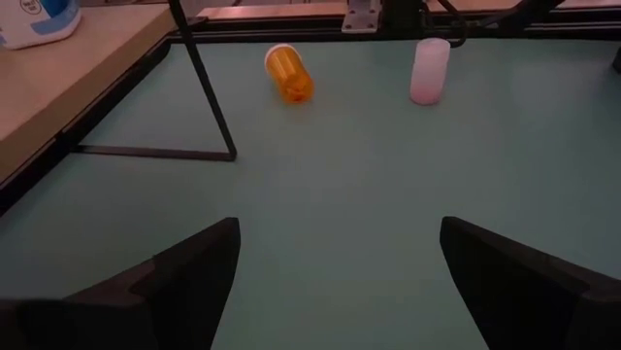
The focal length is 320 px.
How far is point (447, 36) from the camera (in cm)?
42.2
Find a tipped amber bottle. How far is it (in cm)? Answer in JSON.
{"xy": [289, 74], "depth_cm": 35.1}
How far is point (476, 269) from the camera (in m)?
0.09
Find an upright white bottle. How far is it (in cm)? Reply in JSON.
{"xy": [430, 71], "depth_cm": 31.3}
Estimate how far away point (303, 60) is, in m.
0.43
